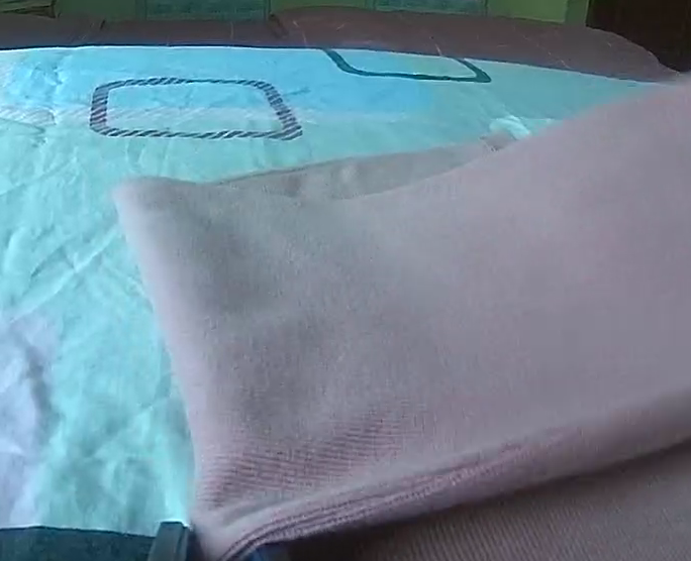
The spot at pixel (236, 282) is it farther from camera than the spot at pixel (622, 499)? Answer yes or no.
Yes
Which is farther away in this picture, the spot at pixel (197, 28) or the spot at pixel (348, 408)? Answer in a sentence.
The spot at pixel (197, 28), it's more distant.
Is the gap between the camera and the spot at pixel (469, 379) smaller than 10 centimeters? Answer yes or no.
No
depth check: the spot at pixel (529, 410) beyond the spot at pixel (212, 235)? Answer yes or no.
No
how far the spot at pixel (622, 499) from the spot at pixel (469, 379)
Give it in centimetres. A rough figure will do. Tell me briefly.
About 5 centimeters.
